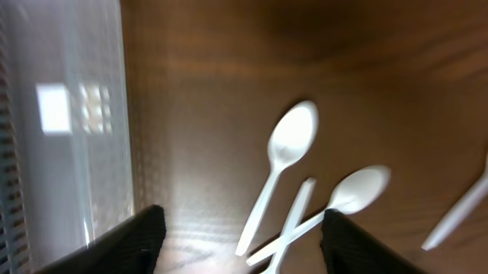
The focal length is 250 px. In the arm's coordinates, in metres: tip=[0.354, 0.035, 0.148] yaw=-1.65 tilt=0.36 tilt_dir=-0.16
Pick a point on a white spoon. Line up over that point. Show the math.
White spoon: at (292, 137)
Spot straight below the gripper: (237, 159)
Error right in the image: about 0.055 m
Error up in the image: about 0.022 m
Image right, in the arm's axes = (cos(yaw), sin(yaw)) = (cos(-1.65), sin(-1.65)) = (-0.079, -0.997)
Image up, in the arm's axes = (-sin(yaw), cos(yaw)) = (0.997, -0.079)
Move = error right * image right + error up * image up = 0.055 * (-0.079, -0.997) + 0.022 * (0.997, -0.079) = (0.018, -0.057) m
Goal = tip + move = (0.354, 0.035) + (0.018, -0.057) = (0.372, -0.022) m
Length of the move = sqrt(0.018^2 + (-0.057)^2) = 0.060 m
Lined up before the move (within 0.02 m)? 0.060 >= 0.02, so no
